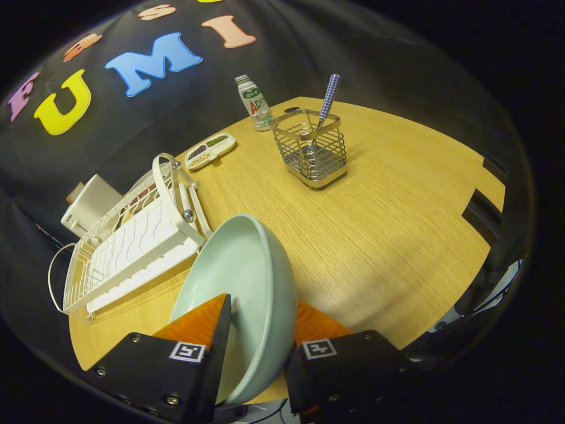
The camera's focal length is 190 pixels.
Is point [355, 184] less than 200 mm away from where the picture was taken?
No.
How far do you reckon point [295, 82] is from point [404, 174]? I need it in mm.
Approximately 837 mm.
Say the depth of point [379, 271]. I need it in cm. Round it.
Approximately 16 cm.
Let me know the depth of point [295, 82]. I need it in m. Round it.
Approximately 0.74 m.
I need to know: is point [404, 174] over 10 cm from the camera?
Yes.
